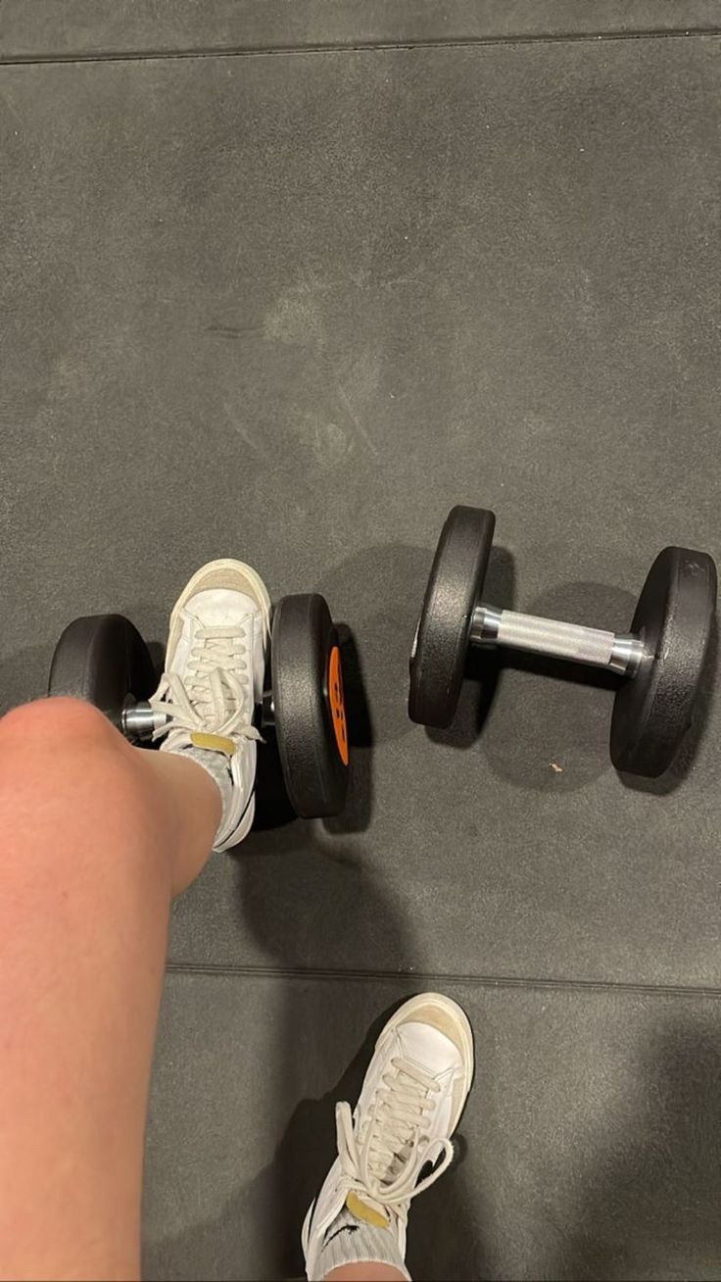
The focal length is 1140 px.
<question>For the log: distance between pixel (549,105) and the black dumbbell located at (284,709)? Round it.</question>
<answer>About 0.75 m</answer>
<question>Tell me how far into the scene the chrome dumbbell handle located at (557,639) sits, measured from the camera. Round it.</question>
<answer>About 0.99 m</answer>
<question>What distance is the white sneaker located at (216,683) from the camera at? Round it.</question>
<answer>About 1.03 m</answer>
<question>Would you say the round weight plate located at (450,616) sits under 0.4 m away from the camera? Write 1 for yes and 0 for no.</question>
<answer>0</answer>
